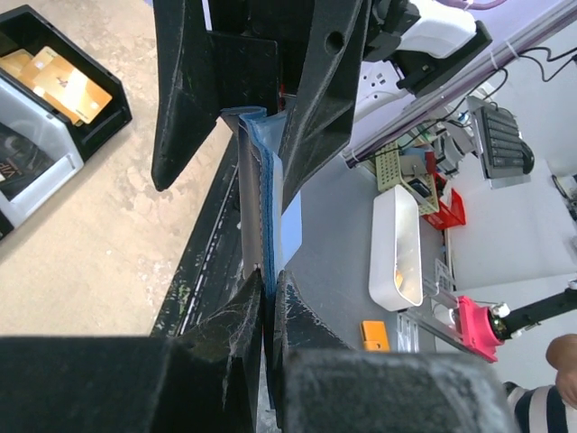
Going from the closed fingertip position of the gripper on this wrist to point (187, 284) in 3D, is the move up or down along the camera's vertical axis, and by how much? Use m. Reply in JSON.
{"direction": "down", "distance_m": 0.076}

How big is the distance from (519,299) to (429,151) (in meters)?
1.801

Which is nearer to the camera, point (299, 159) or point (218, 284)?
point (299, 159)

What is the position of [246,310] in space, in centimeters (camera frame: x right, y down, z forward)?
(-1.3, 2.5, 9.7)

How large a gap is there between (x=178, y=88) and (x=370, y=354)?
16.6 centimetres

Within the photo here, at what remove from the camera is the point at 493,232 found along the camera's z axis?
2.891 metres

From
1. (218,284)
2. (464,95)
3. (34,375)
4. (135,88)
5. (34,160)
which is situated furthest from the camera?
(464,95)

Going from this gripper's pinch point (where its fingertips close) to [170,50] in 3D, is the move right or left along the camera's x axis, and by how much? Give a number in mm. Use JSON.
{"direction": "left", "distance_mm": 50}

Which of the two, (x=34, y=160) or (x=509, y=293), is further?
(x=509, y=293)

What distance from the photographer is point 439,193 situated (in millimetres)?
3118

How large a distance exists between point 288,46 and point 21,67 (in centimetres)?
48.3

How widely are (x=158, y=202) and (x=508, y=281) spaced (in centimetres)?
276.5

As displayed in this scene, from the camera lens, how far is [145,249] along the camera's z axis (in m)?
0.520

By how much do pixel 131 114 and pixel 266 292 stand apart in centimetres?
53.0

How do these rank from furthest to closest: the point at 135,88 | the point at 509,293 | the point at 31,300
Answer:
the point at 509,293 → the point at 135,88 → the point at 31,300

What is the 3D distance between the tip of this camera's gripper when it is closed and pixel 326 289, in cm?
60.0

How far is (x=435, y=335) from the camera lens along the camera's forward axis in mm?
929

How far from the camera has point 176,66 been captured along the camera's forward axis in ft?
0.541

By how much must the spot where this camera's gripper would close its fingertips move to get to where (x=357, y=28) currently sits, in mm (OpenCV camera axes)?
(38, -113, 13)

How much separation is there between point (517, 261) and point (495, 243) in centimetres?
25.1

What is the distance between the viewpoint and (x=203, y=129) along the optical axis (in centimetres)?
20.0

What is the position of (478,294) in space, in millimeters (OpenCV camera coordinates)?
(1411, 570, 2651)

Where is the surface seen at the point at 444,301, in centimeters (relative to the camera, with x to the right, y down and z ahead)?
(44.0, 23.9, 101.6)

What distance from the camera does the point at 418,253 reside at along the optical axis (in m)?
0.885

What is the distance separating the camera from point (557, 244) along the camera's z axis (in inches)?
96.71

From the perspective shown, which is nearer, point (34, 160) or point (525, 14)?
point (34, 160)

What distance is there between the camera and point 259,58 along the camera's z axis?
0.628 ft
